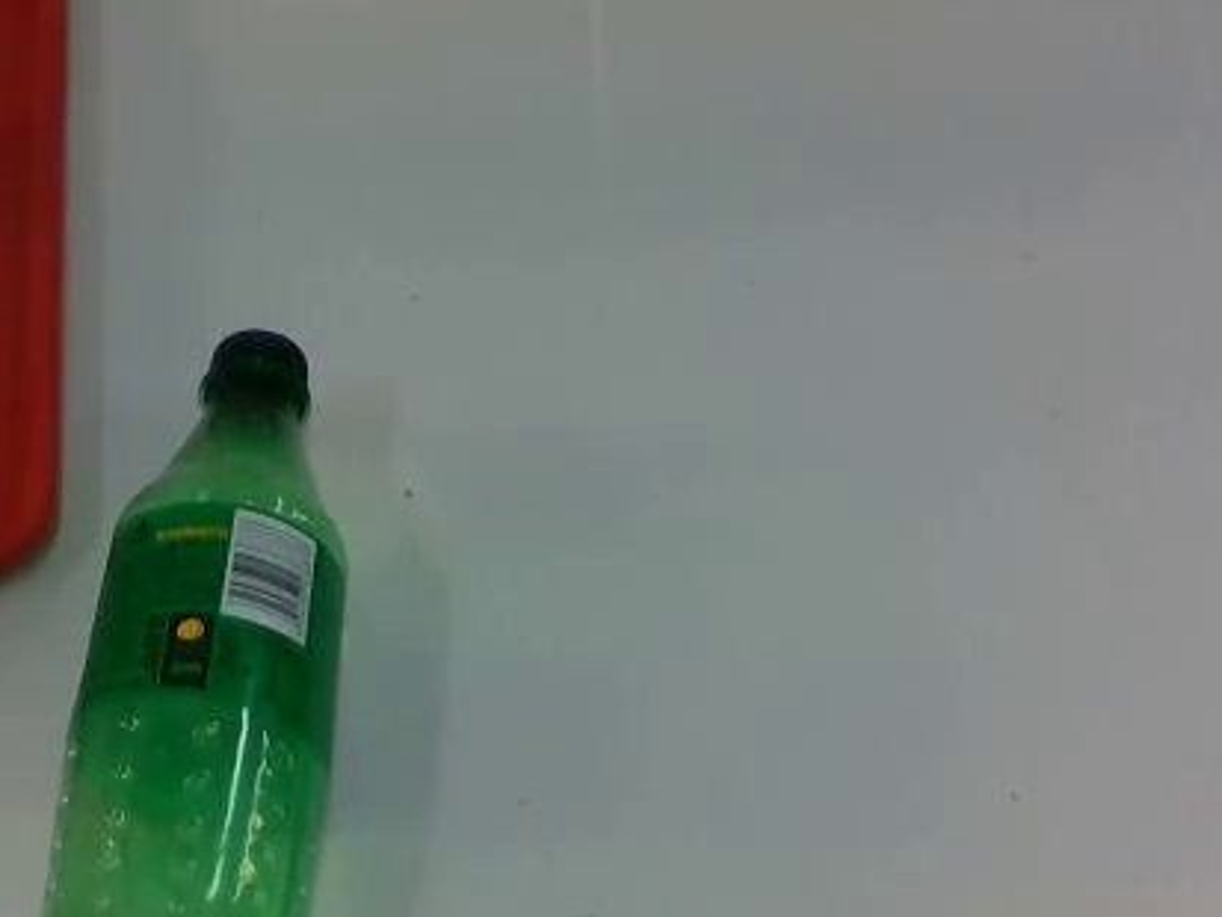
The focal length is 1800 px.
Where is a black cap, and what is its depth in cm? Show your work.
Location: (252, 359)
Endpoints: (212, 362), (305, 376)
Size in pixels = sqrt((305 - 212)^2 + (376 - 362)^2) = 94 px
Physical size ≈ 2.7 cm
Depth = focal length * physical size / size in pixels = 1800 * 2.7 / 94 = 51.7 cm
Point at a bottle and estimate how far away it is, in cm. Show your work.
Location: (187, 832)
Endpoints: (69, 733), (326, 789)
Size in pixels = sqrt((326 - 69)^2 + (789 - 733)^2) = 263 px
Physical size ≈ 6.1 cm
Depth = focal length * physical size / size in pixels = 1800 * 6.1 / 263 = 41.7 cm
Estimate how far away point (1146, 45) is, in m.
0.68
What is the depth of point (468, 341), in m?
0.57
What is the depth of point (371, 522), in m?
0.52
